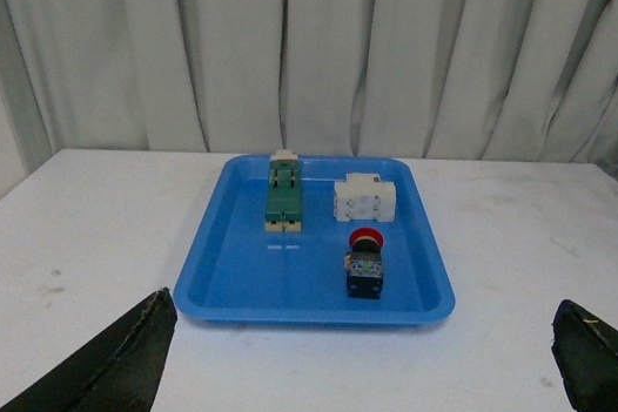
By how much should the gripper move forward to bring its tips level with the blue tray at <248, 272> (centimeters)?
Close to 32.4 centimeters.
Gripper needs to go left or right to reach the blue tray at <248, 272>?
Left, that's it.
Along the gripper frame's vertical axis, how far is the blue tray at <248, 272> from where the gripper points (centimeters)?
It's 25.7 centimeters down.
